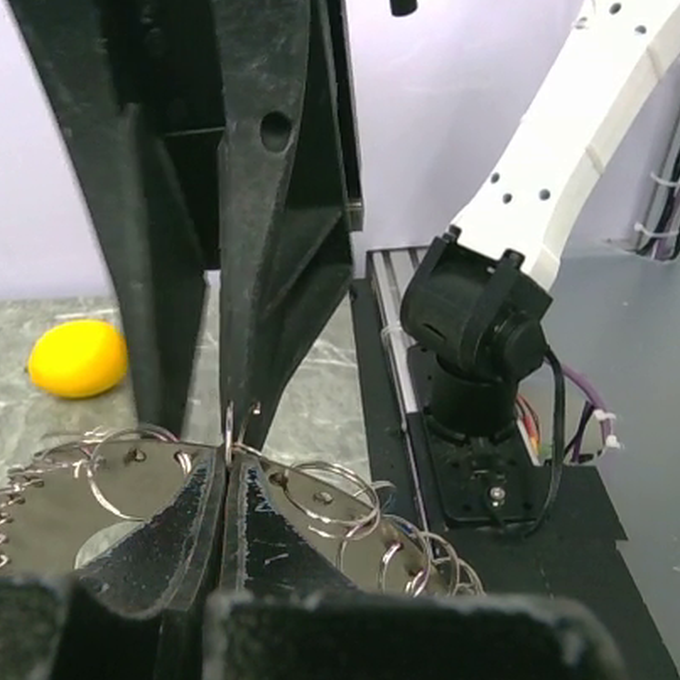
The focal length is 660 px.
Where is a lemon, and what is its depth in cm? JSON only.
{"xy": [80, 360], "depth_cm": 55.7}
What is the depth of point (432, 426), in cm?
49.8
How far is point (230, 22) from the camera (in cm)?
13.6
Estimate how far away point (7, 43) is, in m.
0.615
